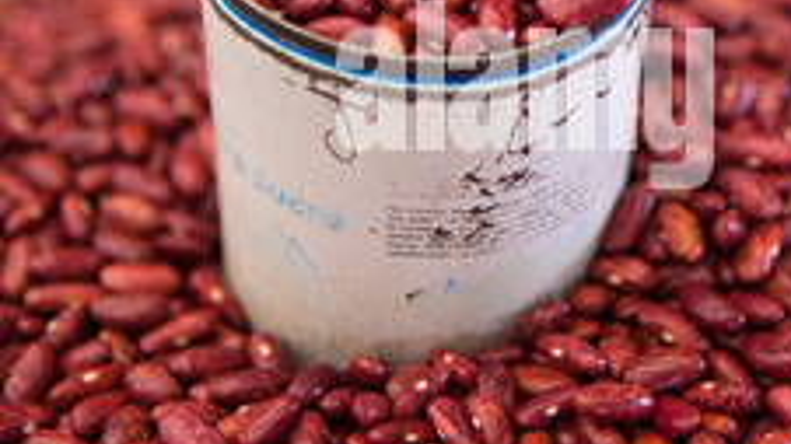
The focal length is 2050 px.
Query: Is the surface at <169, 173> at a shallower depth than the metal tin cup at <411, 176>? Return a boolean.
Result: False
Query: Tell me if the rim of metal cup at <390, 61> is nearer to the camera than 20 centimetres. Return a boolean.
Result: False
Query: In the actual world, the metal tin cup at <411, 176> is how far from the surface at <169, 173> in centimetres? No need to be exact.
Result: Approximately 9 centimetres.
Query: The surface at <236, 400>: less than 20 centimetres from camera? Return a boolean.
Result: False
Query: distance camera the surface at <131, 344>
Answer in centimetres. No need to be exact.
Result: Approximately 40 centimetres.
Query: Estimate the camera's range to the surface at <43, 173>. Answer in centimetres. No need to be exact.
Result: Approximately 43 centimetres.
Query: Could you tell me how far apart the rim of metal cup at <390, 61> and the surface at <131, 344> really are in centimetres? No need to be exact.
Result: Approximately 9 centimetres.
